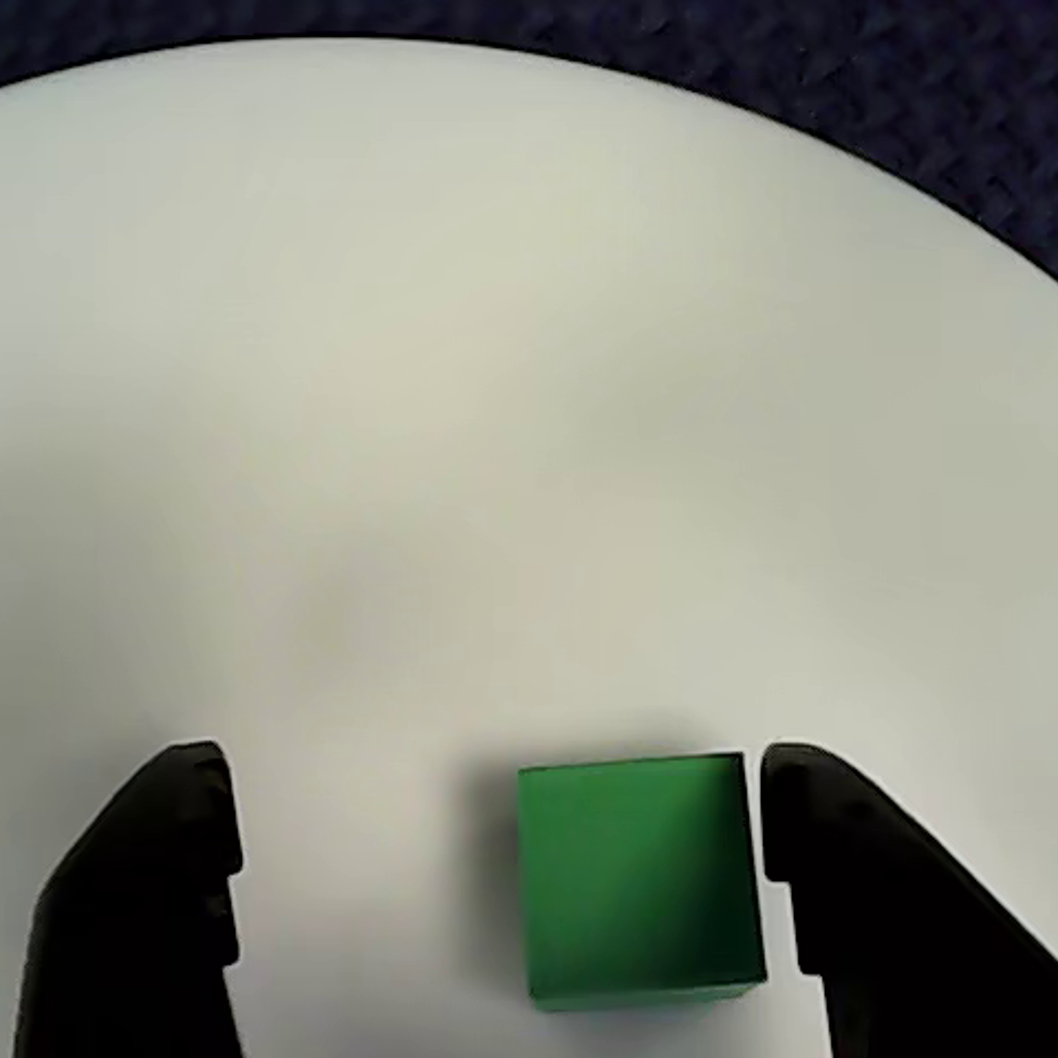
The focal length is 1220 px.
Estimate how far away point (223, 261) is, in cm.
12.7
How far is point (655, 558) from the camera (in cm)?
12.9
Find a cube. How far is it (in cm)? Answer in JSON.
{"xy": [638, 847], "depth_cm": 10.7}
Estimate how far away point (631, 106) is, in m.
0.129
